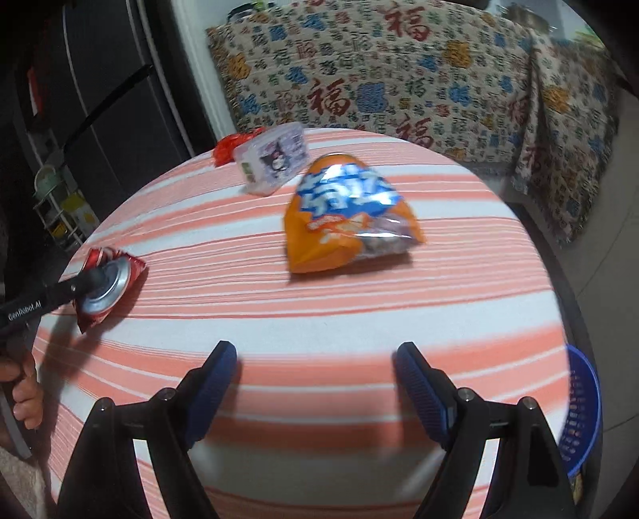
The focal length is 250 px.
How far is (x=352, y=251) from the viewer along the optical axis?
0.446ft

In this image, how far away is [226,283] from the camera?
16.3 cm

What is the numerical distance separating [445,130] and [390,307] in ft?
2.222

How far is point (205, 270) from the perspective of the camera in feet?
0.580

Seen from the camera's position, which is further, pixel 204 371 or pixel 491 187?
pixel 491 187

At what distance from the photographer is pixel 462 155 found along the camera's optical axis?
58.5cm

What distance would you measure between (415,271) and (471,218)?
0.082 meters

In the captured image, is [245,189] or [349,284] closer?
[349,284]

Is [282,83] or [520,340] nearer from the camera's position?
[520,340]

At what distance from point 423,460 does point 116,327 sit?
234 millimetres

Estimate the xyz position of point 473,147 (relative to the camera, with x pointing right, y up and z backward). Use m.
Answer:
(0.473, 0.382, -0.552)

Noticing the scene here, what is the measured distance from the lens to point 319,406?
102 mm

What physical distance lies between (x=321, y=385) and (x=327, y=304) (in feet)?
0.154

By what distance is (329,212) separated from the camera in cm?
13.9

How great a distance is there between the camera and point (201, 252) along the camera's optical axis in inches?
7.58

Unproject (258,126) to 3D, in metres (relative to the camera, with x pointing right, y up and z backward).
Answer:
(-0.174, 0.437, -0.618)

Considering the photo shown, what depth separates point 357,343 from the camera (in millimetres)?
119

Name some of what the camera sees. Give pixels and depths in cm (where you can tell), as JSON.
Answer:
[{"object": "crushed orange soda can", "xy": [344, 216], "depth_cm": 13.7}, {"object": "blue basket", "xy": [583, 411]}]
